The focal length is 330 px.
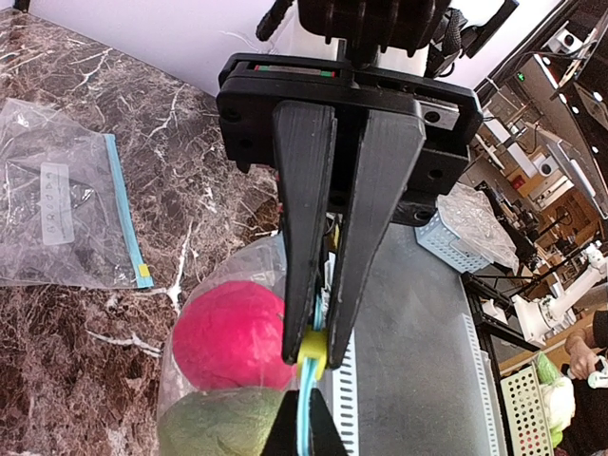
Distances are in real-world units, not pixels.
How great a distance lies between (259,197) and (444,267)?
475mm

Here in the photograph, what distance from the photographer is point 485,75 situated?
56.6 centimetres

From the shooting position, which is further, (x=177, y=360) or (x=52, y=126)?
(x=52, y=126)

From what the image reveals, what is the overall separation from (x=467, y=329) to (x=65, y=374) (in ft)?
2.26

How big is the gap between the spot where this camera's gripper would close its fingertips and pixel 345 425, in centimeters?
29.0

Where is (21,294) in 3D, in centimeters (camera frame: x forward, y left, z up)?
(21.4, 24.5, -5.7)

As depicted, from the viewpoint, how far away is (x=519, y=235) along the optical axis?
3051 mm

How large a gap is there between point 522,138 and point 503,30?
0.882 feet

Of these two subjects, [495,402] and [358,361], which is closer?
[358,361]

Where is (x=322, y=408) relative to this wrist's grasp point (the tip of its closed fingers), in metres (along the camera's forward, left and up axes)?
(-0.015, -0.005, 0.007)

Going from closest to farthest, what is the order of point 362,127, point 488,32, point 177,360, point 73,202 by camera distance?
1. point 362,127
2. point 177,360
3. point 73,202
4. point 488,32

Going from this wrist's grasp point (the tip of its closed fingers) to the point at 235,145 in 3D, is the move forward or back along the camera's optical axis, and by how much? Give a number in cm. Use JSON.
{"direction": "forward", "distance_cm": 3.7}

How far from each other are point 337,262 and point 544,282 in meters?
4.85

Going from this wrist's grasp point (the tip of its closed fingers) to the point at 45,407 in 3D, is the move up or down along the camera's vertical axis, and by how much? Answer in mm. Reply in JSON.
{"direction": "down", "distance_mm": 86}

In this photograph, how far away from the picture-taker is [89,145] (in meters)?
0.35

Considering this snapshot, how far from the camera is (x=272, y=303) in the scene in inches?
6.71

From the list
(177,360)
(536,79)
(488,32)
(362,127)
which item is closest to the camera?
(362,127)

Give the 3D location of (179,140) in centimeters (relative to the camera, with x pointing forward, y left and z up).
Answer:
(45.2, 17.4, 13.3)

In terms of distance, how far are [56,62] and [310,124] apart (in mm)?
552

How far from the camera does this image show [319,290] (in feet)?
0.31

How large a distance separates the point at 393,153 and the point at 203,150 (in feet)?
1.39

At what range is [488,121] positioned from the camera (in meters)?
0.62

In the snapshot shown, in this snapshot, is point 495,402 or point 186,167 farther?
point 495,402

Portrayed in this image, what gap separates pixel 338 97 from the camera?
0.323ft

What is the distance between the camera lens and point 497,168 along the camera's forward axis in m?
3.87

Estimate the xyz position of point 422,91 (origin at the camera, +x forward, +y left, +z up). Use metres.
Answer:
(0.108, -0.047, 0.052)

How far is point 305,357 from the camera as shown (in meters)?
0.09
